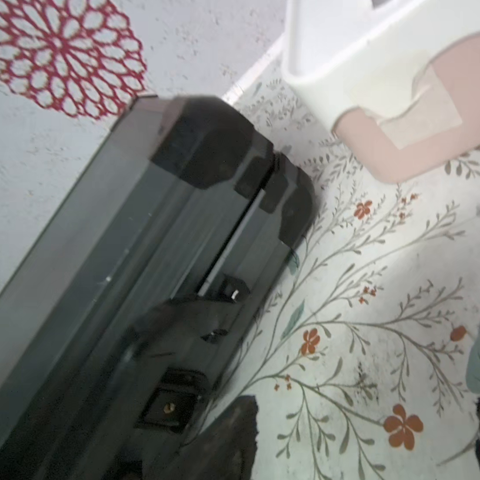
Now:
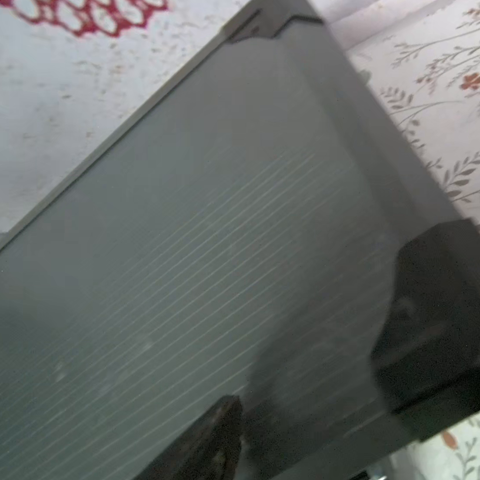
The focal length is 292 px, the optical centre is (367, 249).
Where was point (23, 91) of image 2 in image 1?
[68, 164]
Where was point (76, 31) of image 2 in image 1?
[96, 116]
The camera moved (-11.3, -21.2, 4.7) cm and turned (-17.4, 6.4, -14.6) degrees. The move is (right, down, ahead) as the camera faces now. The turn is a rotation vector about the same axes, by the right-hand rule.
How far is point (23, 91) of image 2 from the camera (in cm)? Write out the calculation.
Match in image 1: (68, 164)
Lens distortion: small, but non-square pixels can throw off triangulation
Depth by eye ≈ 27.0 cm
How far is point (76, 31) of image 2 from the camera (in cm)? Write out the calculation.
Match in image 1: (96, 116)
Lens distortion: small, but non-square pixels can throw off triangulation
Depth by eye ≈ 24.0 cm
